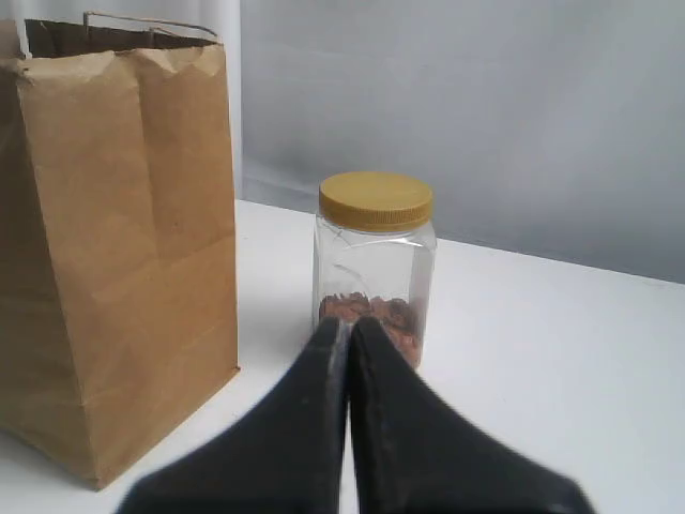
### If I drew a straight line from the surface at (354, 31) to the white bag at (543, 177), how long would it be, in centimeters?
No white bag in view.

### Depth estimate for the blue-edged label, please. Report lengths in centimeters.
Can't see any blue-edged label.

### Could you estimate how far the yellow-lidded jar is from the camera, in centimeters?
About 41.2 cm.

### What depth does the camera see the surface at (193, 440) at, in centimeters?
About 38.9 cm.

